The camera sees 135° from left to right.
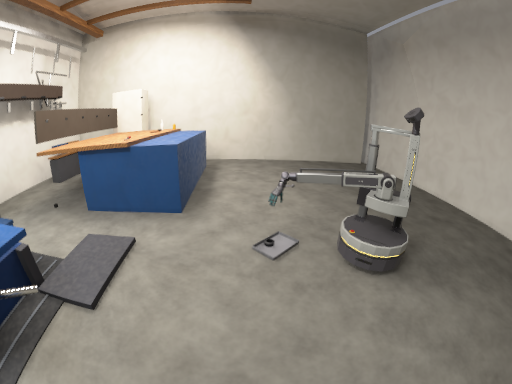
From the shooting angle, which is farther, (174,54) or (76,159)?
(174,54)

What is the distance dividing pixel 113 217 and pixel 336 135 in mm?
5432

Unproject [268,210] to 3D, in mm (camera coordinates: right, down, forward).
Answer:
(147, 217, 2552)

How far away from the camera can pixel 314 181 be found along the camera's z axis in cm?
165.6

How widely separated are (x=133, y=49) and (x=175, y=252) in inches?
216.64

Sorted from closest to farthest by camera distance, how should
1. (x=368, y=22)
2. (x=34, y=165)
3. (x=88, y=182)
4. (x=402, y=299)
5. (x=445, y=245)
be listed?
1. (x=402, y=299)
2. (x=445, y=245)
3. (x=88, y=182)
4. (x=34, y=165)
5. (x=368, y=22)

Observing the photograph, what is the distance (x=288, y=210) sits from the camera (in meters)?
2.569

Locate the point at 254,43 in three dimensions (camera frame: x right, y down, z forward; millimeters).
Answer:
(-37, -3670, 4529)

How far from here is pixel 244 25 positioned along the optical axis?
433.2 centimetres

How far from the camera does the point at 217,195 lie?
2965 millimetres

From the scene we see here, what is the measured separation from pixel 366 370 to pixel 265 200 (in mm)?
2306

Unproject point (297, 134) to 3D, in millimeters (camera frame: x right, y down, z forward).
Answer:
(1070, -1482, 5422)

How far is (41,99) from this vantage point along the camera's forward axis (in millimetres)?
2725

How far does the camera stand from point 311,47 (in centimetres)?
466.1

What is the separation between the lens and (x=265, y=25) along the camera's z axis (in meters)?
4.374

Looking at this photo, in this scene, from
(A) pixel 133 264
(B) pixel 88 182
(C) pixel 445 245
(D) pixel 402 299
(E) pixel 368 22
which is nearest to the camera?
(D) pixel 402 299

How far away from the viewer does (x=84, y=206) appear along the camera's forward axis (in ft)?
7.692

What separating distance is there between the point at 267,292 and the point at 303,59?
5.428 metres

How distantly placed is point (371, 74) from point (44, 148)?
8823 millimetres

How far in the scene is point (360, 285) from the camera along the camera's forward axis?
4.375ft

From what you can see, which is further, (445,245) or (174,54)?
(174,54)

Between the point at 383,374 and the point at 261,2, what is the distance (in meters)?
6.095

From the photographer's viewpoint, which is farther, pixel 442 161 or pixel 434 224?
pixel 442 161
